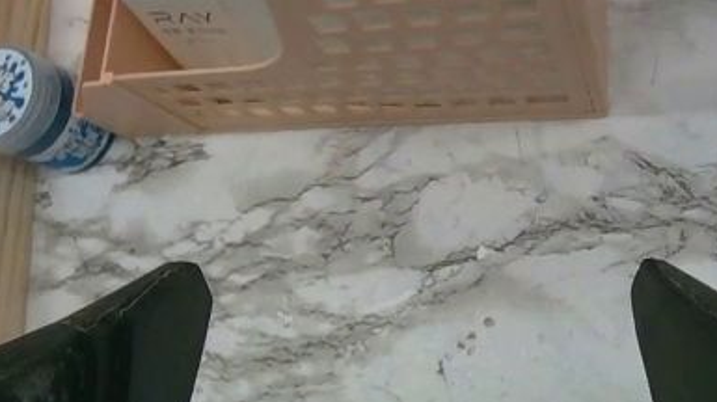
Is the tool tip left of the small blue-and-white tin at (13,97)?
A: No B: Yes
A: No

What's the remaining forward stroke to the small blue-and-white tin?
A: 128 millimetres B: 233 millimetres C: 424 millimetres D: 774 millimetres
B: 233 millimetres

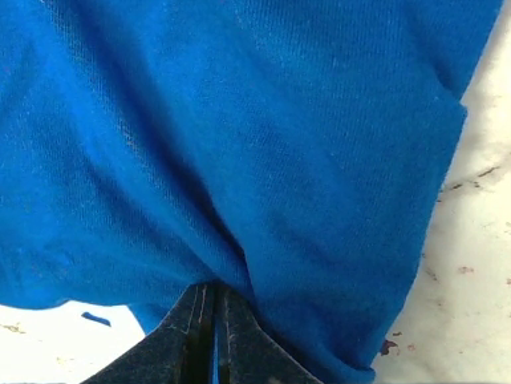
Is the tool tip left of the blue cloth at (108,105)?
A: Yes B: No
B: No

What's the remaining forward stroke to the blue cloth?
17 millimetres

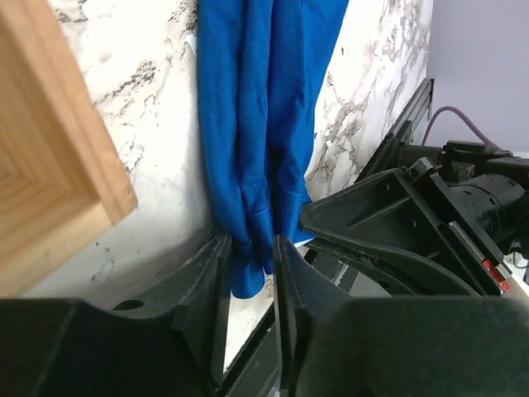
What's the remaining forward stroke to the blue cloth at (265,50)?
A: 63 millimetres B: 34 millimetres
A: 63 millimetres

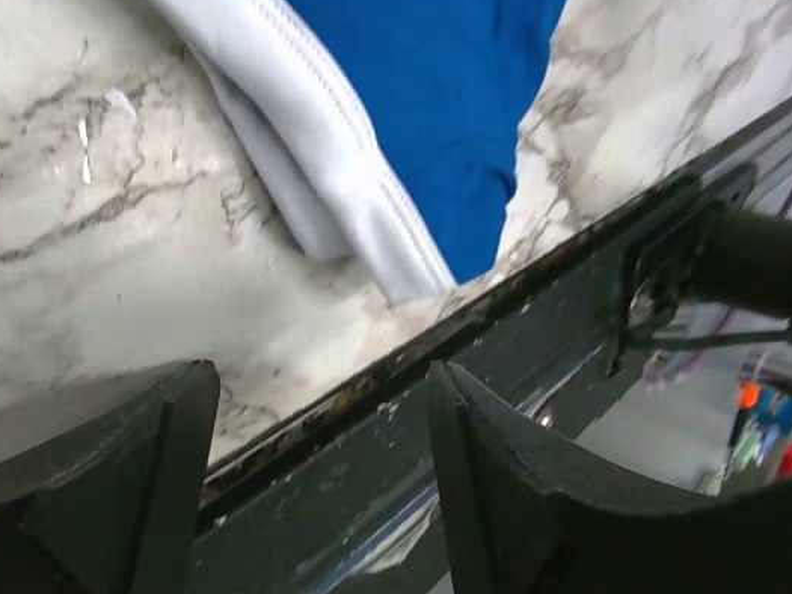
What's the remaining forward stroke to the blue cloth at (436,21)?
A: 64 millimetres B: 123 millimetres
A: 64 millimetres

